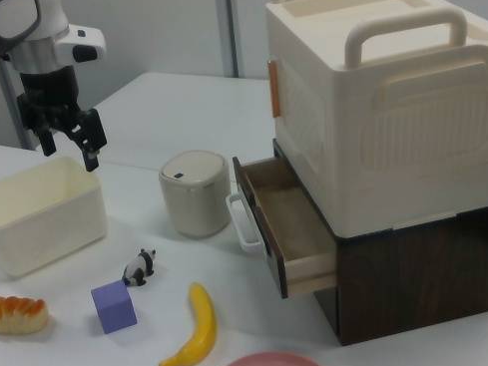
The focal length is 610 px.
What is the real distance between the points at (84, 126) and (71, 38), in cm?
12.2
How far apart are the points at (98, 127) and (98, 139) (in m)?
0.02
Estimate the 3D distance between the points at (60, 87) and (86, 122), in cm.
5.9
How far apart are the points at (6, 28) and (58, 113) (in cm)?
18.9
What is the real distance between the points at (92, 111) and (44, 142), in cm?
13.2
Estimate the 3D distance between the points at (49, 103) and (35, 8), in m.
0.15
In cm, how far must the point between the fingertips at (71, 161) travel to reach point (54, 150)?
4.5
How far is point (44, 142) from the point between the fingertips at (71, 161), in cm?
5.2
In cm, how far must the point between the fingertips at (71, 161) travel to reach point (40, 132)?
6.4
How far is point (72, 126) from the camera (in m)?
0.89
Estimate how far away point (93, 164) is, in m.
0.92
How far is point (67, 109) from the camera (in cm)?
87.1
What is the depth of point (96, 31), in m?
0.85
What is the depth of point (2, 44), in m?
0.72
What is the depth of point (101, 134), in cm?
89.0
